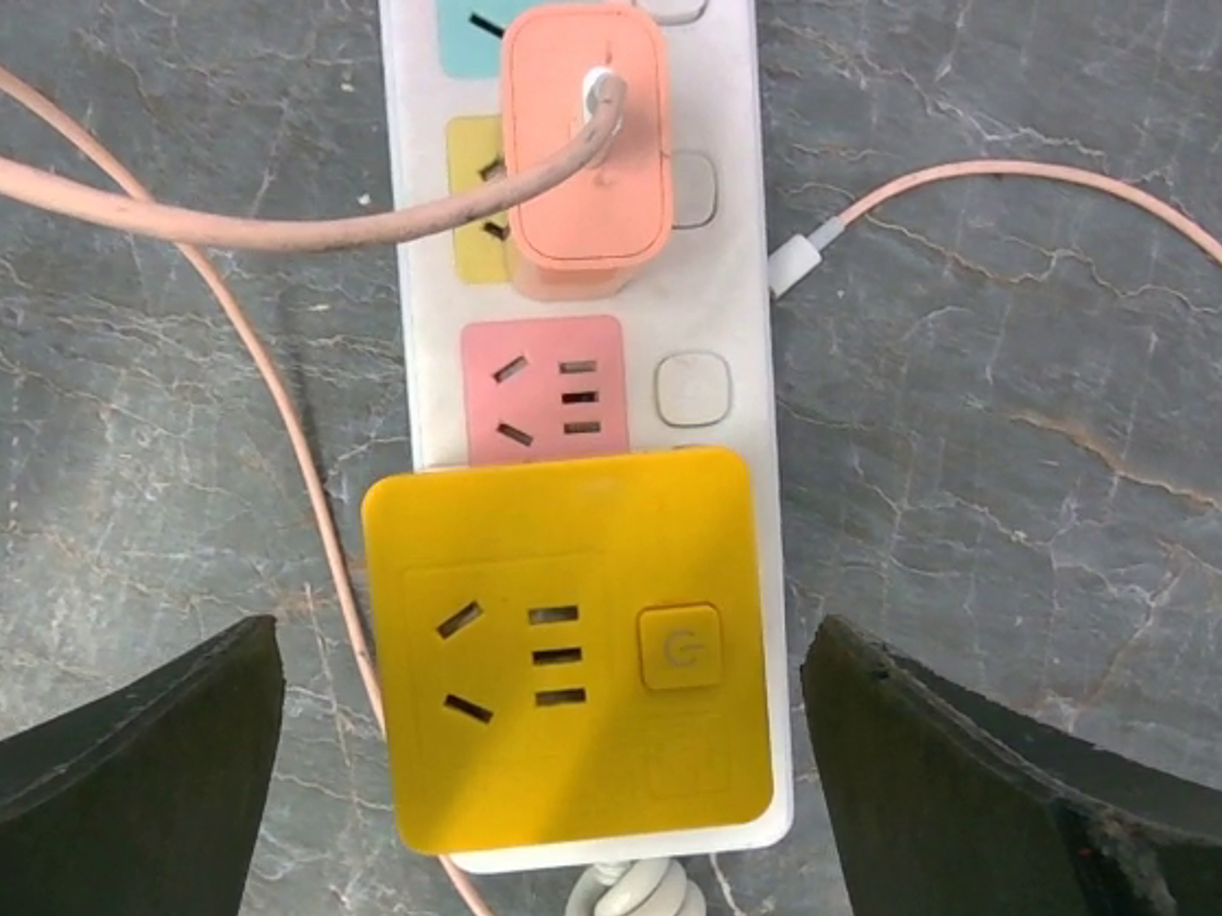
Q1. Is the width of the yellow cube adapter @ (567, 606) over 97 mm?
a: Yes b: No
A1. b

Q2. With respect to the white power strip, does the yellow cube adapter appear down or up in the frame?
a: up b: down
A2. b

